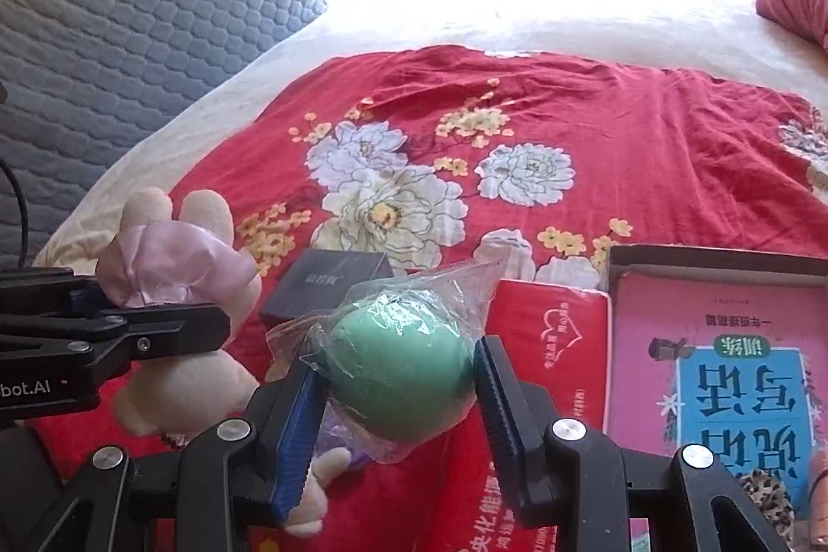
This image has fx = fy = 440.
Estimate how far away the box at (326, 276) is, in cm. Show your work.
Actual size ≈ 8.8 cm
Edges: (272, 293), (387, 258)
Size in pixels = sqrt((387 - 272)^2 + (293 - 258)^2) = 120 px
Distance from the camera = focal length * actual size / size in pixels = 440 * 8.8 / 120 = 32.3 cm
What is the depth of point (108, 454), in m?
0.063
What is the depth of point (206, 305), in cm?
15.1
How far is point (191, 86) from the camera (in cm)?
81.9
